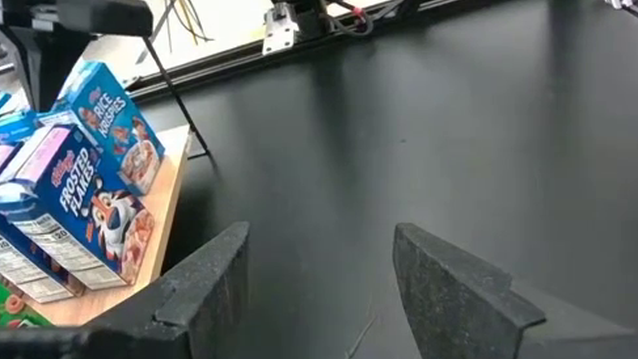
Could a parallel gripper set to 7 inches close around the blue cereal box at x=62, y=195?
Yes
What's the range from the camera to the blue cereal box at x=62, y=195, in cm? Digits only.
28.8
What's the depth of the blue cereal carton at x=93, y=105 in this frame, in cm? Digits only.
37.7
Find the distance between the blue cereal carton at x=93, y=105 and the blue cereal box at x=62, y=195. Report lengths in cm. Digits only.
11.7
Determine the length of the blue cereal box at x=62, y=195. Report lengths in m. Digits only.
0.122
